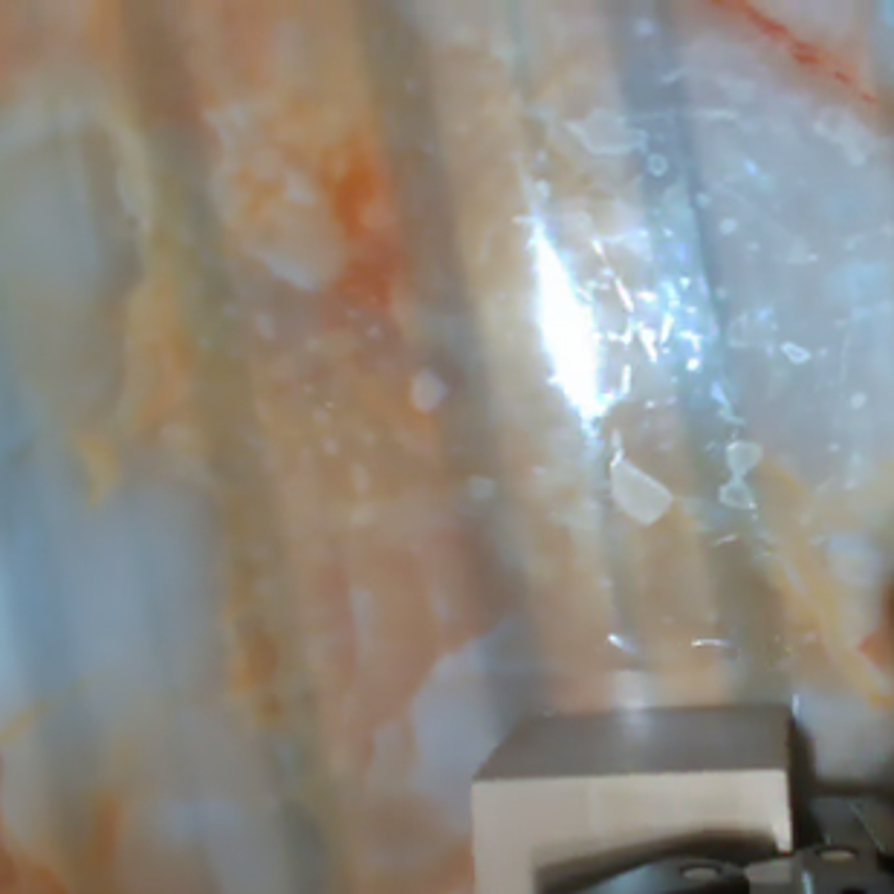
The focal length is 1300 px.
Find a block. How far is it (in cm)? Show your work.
Position in the image: (600, 785)
Endpoints: (471, 825), (789, 802)
Size in pixels = sqrt((789 - 471)^2 + (825 - 802)^2) = 319 px
Actual size: about 4.6 cm
Depth = focal length * actual size / size in pixels = 1300 * 4.6 / 319 = 18.7 cm
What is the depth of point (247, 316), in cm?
24.7
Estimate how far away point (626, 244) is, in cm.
23.9
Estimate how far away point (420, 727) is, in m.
0.249
